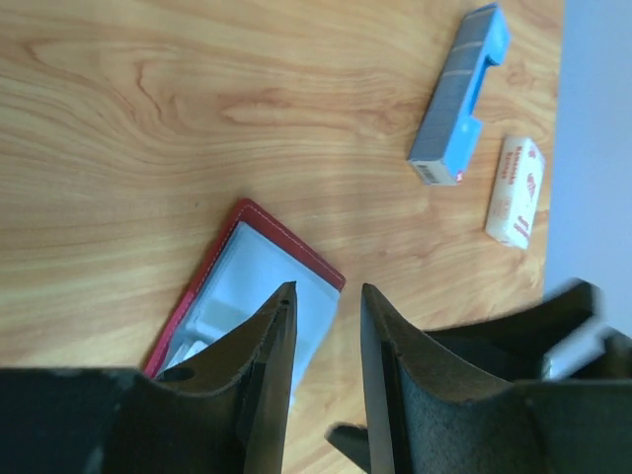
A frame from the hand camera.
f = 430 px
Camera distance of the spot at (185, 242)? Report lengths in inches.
approximately 8.4 in
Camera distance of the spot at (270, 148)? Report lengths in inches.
approximately 9.6 in
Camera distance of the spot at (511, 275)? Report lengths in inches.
approximately 20.9 in
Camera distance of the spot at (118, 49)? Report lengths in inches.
approximately 7.2 in
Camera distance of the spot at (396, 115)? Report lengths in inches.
approximately 12.8 in
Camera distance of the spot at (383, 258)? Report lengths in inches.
approximately 13.1 in
